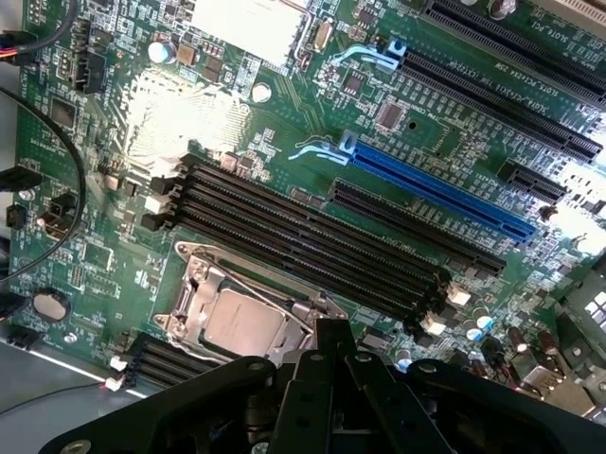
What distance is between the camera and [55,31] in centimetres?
14.6

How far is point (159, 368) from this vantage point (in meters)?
0.24

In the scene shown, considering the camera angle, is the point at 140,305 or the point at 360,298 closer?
the point at 360,298

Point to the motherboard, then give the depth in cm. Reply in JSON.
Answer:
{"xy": [114, 283], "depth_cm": 21.7}

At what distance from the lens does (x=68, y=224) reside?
195 mm

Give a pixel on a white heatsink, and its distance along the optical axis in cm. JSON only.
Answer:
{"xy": [251, 29], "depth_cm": 14.2}

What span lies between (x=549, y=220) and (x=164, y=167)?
6.87 inches

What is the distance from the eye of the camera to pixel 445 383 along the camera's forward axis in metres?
0.10

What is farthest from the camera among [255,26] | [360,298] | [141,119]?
[360,298]

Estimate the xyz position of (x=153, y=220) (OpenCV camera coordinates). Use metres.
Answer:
(-0.069, -0.005, 0.173)

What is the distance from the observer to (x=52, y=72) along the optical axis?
16.7 cm

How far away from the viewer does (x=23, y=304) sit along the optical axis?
22.7cm

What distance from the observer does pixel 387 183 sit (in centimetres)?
17.2

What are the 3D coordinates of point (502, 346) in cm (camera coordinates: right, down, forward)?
(10.6, 6.1, 19.6)

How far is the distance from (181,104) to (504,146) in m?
0.14

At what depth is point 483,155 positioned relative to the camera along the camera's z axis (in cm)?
16.1

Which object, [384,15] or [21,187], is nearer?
[384,15]

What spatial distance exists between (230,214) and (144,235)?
0.173 feet

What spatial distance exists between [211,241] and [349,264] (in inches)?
2.87
